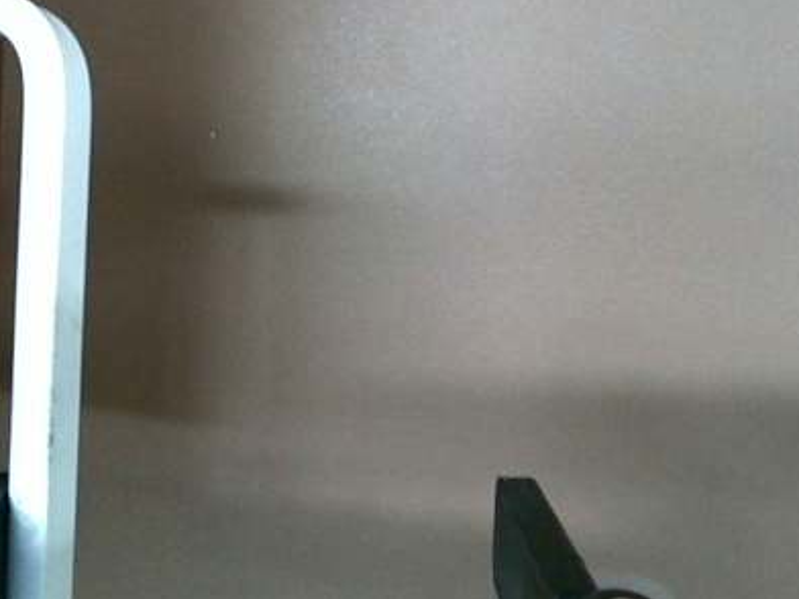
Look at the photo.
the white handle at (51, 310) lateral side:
Left
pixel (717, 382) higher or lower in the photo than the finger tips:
Higher
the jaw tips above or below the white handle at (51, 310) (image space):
Below
